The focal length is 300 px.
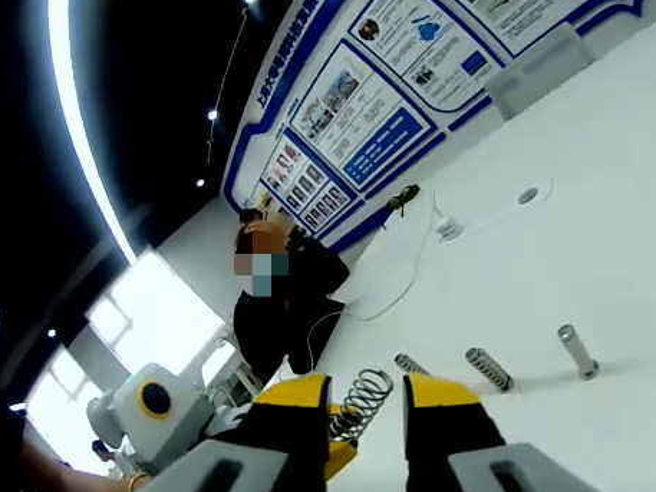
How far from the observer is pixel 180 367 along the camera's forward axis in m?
4.065

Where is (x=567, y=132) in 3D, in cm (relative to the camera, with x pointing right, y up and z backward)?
(45.7, 22.0, -41.7)

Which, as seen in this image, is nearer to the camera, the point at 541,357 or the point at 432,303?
the point at 541,357

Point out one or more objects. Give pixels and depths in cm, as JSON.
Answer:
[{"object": "bare pin", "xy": [576, 350], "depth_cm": 13.7}]

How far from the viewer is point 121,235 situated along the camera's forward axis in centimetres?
307.5

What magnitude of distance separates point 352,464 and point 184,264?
16.298 ft

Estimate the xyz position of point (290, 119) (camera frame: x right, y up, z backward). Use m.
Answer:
(-0.425, 1.331, -3.000)

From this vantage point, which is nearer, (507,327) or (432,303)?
(507,327)

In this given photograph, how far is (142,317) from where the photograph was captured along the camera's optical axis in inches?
158.31

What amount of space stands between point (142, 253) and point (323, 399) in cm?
524.2

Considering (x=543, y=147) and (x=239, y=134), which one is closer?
(x=543, y=147)

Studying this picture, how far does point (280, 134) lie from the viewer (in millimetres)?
3241

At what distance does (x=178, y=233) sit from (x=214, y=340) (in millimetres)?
1872

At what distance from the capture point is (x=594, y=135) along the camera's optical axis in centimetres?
32.7

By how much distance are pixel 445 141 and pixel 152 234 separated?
15.024ft

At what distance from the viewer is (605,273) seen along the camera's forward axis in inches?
7.32

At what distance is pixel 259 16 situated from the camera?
220.6cm

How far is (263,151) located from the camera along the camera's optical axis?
3618 millimetres
